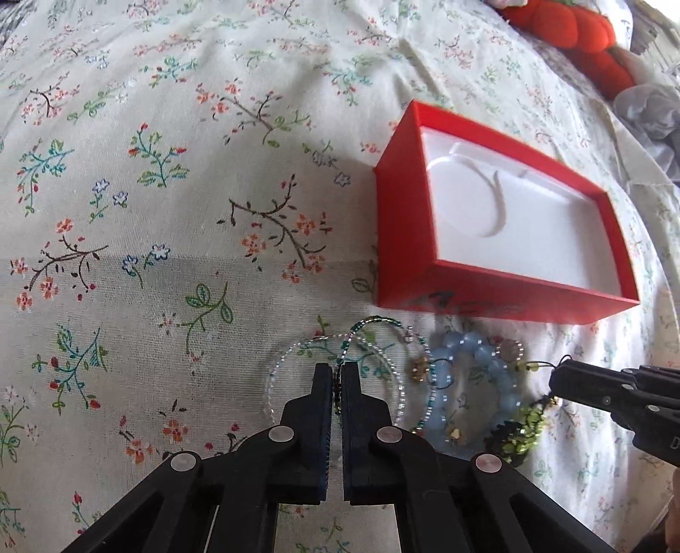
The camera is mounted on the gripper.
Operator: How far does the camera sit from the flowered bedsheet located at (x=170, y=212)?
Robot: 133 mm.
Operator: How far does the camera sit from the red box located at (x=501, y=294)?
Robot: 130 mm.
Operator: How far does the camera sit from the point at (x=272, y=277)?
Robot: 140 mm.
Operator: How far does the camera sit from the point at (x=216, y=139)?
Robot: 154 mm.
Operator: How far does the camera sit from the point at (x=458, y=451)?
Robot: 144 mm.
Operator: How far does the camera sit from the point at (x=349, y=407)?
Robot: 89 mm.
